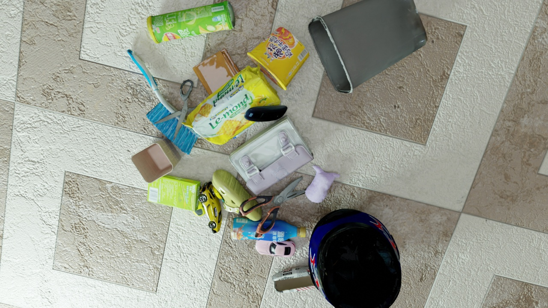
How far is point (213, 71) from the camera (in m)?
1.058
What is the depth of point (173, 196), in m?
1.126
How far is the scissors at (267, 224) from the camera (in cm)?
111.4
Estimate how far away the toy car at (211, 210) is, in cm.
114.2
